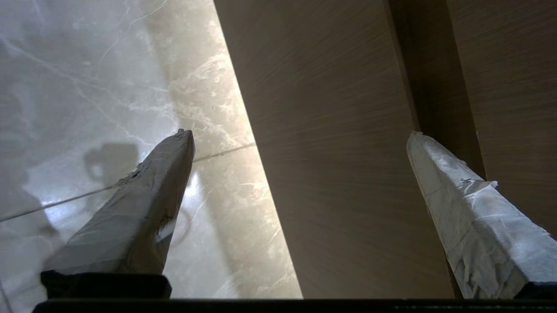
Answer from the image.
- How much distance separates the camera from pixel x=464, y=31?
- The camera is 118 mm from pixel x=464, y=31.
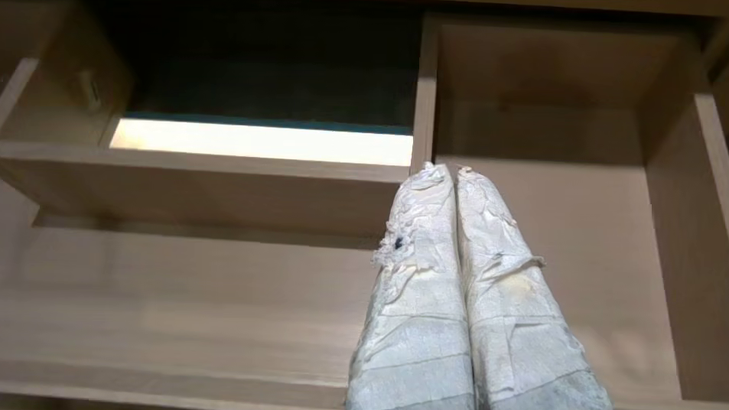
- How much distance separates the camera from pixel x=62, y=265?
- The camera is 539 mm from pixel x=62, y=265.
